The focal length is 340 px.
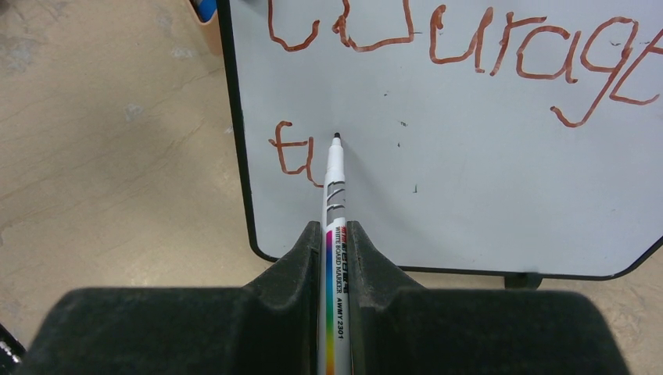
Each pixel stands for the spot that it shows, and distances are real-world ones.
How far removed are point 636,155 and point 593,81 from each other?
0.204ft

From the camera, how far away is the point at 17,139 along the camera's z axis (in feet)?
0.922

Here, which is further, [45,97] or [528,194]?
[45,97]

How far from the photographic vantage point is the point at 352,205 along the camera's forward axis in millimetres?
222

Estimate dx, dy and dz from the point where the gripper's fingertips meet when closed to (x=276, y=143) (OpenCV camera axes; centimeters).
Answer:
(-3.3, -4.3, 4.2)

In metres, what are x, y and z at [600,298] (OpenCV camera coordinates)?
(0.238, 0.095, 0.303)

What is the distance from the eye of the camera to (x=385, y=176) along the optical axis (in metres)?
0.205

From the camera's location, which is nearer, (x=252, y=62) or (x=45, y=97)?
(x=252, y=62)

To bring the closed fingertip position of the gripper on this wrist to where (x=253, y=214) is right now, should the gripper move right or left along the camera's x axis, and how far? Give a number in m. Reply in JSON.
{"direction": "left", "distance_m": 0.055}

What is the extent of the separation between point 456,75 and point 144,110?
0.868ft

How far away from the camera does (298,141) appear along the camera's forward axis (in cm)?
19.0

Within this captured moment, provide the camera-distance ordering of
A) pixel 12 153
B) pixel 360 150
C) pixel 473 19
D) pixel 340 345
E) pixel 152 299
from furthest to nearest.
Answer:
pixel 12 153, pixel 360 150, pixel 473 19, pixel 340 345, pixel 152 299

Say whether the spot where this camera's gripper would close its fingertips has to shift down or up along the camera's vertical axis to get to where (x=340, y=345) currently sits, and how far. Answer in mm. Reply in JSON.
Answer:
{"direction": "down", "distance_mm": 30}

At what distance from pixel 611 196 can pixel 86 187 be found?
38.8 cm

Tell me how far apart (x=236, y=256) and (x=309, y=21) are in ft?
0.647

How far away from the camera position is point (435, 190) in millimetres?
212

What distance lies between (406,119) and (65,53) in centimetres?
31.6

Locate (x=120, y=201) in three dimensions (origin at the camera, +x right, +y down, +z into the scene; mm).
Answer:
(-180, 7, 280)

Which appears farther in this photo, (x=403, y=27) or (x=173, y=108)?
(x=173, y=108)

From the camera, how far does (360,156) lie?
0.196m

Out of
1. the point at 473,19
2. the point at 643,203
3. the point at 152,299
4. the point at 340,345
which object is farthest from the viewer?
the point at 643,203

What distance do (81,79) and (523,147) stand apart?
35.6 cm

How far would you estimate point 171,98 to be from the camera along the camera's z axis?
301 millimetres

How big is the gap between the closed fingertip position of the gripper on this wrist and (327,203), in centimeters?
1.3

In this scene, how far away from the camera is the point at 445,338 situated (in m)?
0.032

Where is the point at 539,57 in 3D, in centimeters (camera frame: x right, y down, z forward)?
(9.4, -6.3, 15.7)

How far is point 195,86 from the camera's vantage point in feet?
1.004
